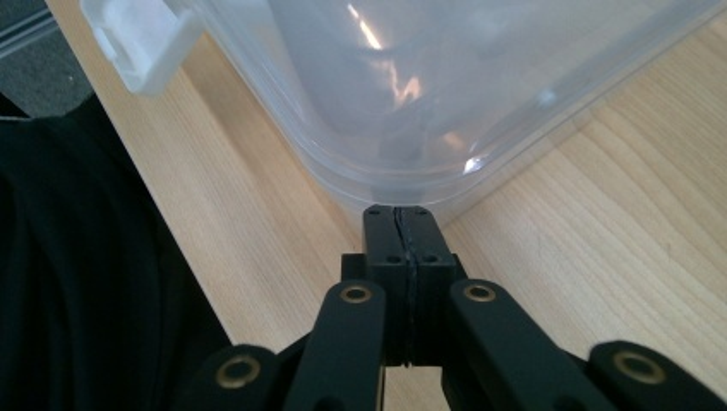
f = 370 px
Question: What's the camera depth reading for the point at column 211, row 225?
a. 216 mm
b. 116 mm
Answer: a

Question: Give the depth of the point at column 638, row 321 relative to the camera.
a. 188 mm
b. 126 mm
c. 85 mm
Answer: a

Question: Please tell me the depth of the point at column 141, row 127 as seen from the camera.
a. 473 mm
b. 238 mm
c. 120 mm
d. 61 mm
Answer: b

